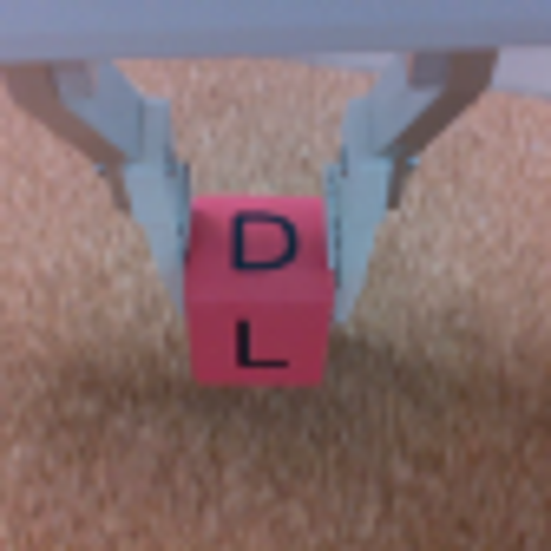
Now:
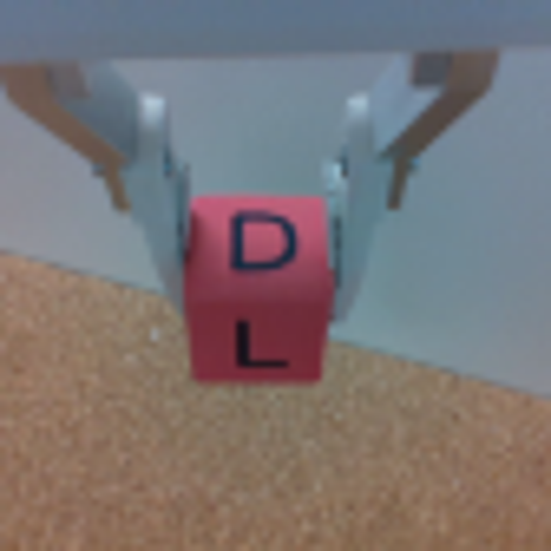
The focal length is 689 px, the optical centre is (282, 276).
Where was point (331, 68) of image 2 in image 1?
out of view
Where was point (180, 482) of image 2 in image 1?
[58, 245]
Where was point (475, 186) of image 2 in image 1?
out of view
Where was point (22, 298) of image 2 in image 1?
out of view
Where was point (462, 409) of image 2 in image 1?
[487, 130]
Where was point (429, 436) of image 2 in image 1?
[441, 164]
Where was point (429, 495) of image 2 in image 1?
[445, 235]
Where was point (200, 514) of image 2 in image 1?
[88, 285]
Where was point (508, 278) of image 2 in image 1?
out of view
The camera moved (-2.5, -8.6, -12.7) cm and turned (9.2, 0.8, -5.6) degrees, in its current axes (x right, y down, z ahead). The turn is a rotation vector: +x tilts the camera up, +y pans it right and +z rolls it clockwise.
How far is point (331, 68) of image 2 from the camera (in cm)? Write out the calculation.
Same point in image 1: out of view, so can't triangulate
Estimated depth ≈ 39.1 cm
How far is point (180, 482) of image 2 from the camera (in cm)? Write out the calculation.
Same point in image 1: (58, 245)
Lens distortion: small
Corrected for the turn = (58, 245) rotated by (-9.2, -0.8, 5.6) degrees = (45, 333)
Disparity in y = 333 − 482 = -149 px
Pixels from centre = 333 − 276 = 57 px
Depth = (focal length × move down − pixels from centre × move ahead) ÷ disparity = (689 × (-8.6) − 57 × (-12.7)) ÷ (-149) = (-5925.4 − (-723.9)) ÷ (-149) = -5201.5 ÷ (-149) = 34.9 cm
